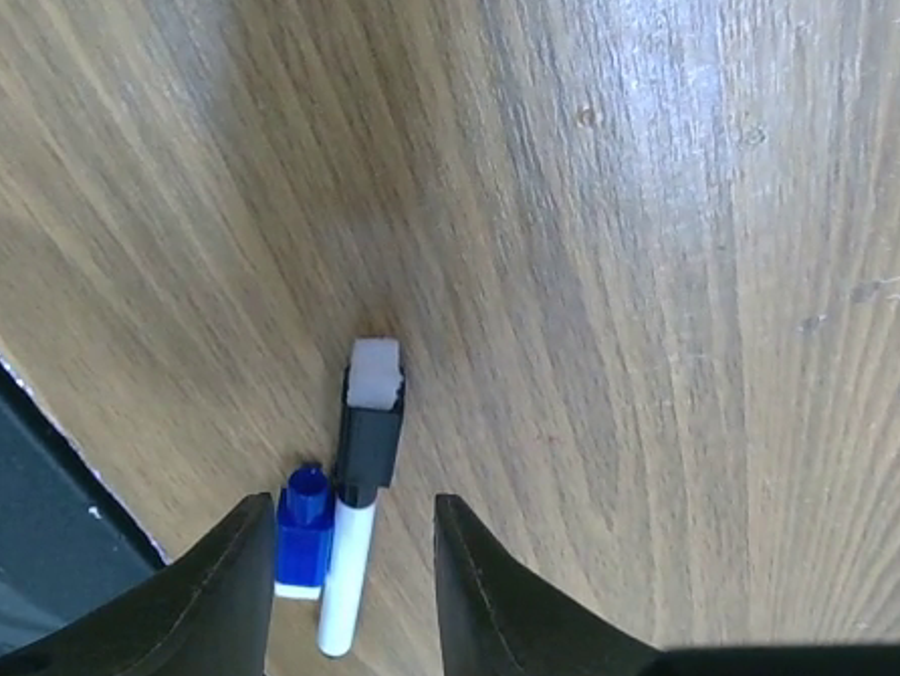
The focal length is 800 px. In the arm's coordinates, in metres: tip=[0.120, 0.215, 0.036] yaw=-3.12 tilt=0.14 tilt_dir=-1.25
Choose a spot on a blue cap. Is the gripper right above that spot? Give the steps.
Blue cap: pixel (305, 509)
Where the gripper would land: (357, 456)
Error right in the image ≈ -0.012 m
Error up in the image ≈ -0.022 m
Image right, in the arm's axes = (cos(yaw), sin(yaw)) = (cos(-3.12), sin(-3.12)) = (-1.000, -0.022)
Image up, in the arm's axes = (-sin(yaw), cos(yaw)) = (0.022, -1.000)
Move = error right * image right + error up * image up = -0.012 * (-1.000, -0.022) + (-0.022) * (0.022, -1.000) = (0.012, 0.022) m
Goal = tip + move = (0.120, 0.215) + (0.012, 0.022) = (0.132, 0.237) m
Distance to move = sqrt(0.012^2 + 0.022^2) = 0.025 m
Lined up (within 0.02 m)? 0.025 >= 0.02, so no
